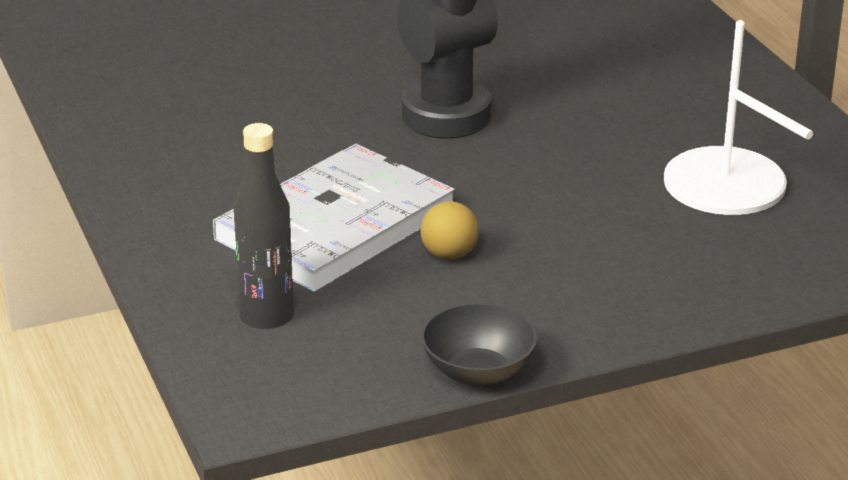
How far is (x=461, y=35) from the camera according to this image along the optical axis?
245.6 centimetres

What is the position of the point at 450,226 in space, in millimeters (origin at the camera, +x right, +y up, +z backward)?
(30, 15, -2241)

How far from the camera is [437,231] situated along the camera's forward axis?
224.3 centimetres

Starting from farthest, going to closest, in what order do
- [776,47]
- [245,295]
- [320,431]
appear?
[776,47], [245,295], [320,431]

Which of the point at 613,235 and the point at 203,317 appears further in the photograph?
the point at 613,235

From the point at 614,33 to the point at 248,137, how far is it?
863 mm

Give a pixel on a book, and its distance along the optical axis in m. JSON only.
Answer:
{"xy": [348, 212], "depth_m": 2.316}

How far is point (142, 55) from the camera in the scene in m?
2.713

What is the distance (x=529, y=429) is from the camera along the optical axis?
2995 mm

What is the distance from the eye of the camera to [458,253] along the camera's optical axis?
225.5 cm

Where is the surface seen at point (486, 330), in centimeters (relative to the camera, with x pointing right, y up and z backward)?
(6.7, -9.7, -213.2)

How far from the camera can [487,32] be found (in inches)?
97.70

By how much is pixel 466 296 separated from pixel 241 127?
18.76 inches

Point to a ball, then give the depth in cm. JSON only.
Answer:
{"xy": [449, 230], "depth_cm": 224.0}

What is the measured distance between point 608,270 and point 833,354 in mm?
1008

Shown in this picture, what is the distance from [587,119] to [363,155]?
32.0cm

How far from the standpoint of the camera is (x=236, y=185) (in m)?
2.422

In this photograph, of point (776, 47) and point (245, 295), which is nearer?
point (245, 295)

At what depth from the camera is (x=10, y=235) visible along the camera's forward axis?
122.69 inches
